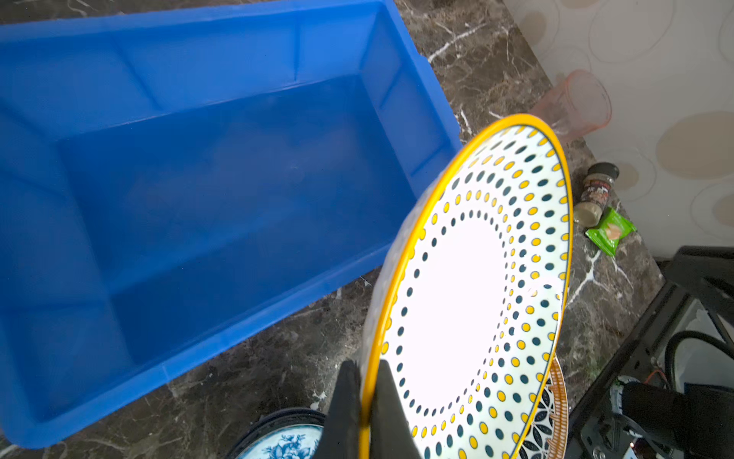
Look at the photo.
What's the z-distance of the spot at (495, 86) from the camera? About 438 millimeters.
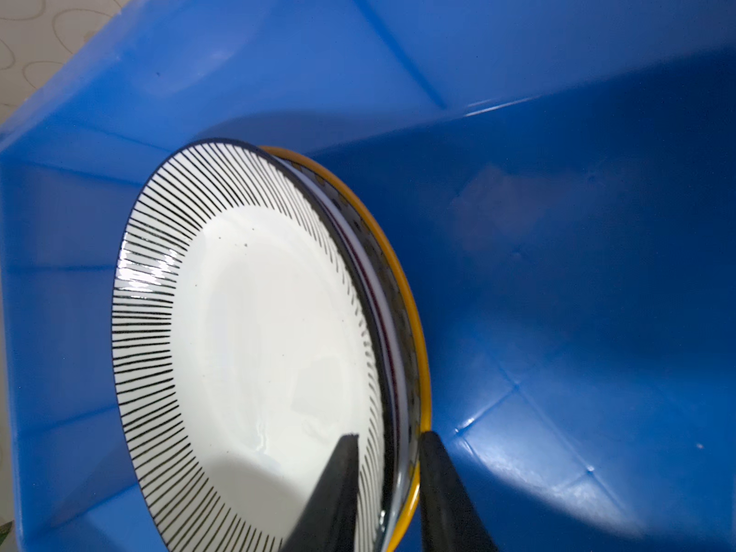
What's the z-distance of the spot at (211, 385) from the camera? About 197 millimeters.
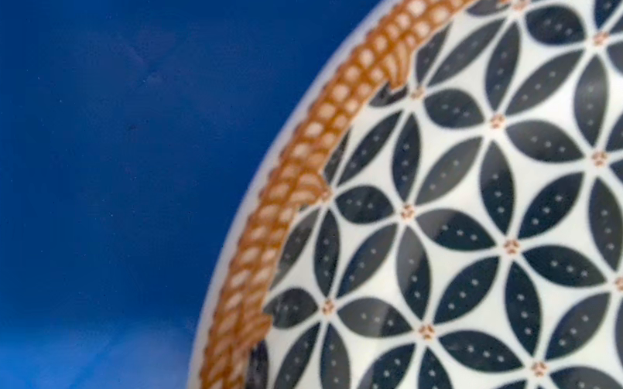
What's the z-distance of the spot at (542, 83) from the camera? About 126 millimeters.
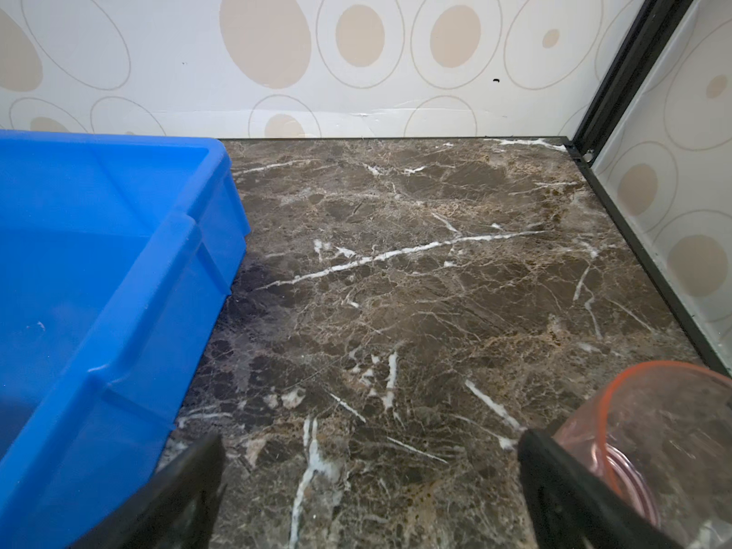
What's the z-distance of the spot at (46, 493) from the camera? About 122 millimeters.
